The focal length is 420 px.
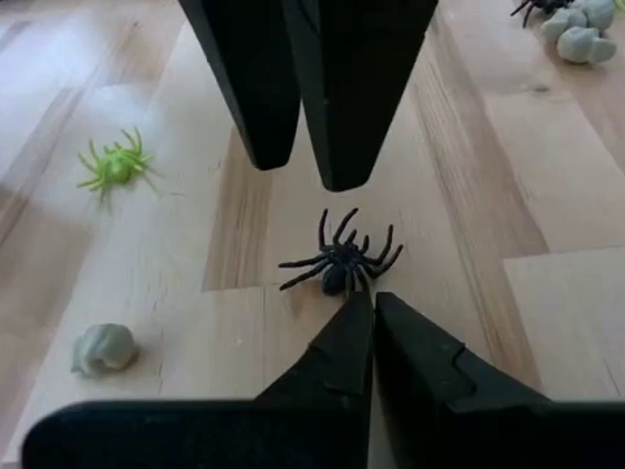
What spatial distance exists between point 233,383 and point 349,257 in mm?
46

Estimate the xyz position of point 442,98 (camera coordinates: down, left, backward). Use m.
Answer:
(-0.053, -0.051, -0.161)

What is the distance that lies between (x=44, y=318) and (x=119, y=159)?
67 mm

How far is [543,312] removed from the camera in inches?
4.04

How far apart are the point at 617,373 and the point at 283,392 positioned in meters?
0.080

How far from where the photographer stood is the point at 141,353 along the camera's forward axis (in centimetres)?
11.9

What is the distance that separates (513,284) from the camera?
0.109 m

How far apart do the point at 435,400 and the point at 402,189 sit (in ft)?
0.285

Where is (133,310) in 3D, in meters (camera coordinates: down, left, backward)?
(0.023, 0.053, -0.128)

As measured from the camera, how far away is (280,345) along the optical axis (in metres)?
0.112

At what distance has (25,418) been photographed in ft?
0.372

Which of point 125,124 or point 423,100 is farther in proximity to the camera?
point 125,124

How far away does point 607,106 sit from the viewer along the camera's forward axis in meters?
0.142

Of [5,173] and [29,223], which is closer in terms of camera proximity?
[29,223]

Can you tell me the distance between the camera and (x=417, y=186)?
0.447ft

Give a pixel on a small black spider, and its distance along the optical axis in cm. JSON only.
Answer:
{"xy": [339, 266], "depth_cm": 11.9}

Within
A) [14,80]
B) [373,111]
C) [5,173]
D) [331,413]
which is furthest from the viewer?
[14,80]

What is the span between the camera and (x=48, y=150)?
0.625 ft
